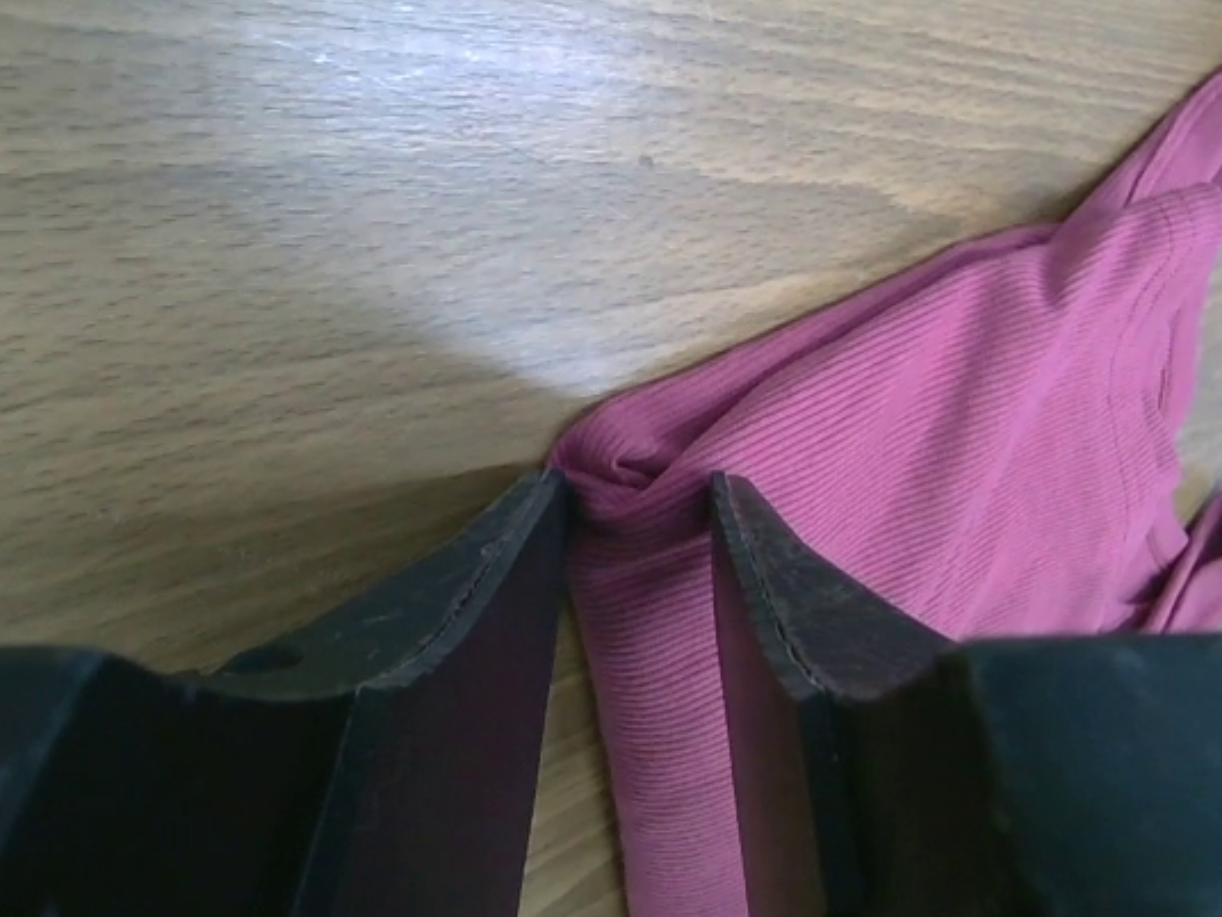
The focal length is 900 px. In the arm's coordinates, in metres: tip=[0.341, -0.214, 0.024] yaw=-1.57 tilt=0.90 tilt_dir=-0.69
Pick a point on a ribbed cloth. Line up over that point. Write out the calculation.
Ribbed cloth: pixel (960, 429)
Going straight down, the gripper lands at: (634, 488)
Error right in the image: about 0.091 m
Error up in the image: about -0.007 m (measured parallel to the ground, though from here the point appears above the landing spot)
Image right, in the arm's axes = (cos(yaw), sin(yaw)) = (cos(-1.57), sin(-1.57)) = (0.001, -1.000)
Image up, in the arm's axes = (-sin(yaw), cos(yaw)) = (1.000, 0.001)
Move = error right * image right + error up * image up = 0.091 * (0.001, -1.000) + (-0.007) * (1.000, 0.001) = (-0.007, -0.091) m
New position = tip + move = (0.341, -0.214) + (-0.007, -0.091) = (0.334, -0.305) m
Length of the move = sqrt((-0.007)^2 + (-0.091)^2) = 0.091 m
Lined up to begin with (within 0.02 m)? 0.091 >= 0.02, so no
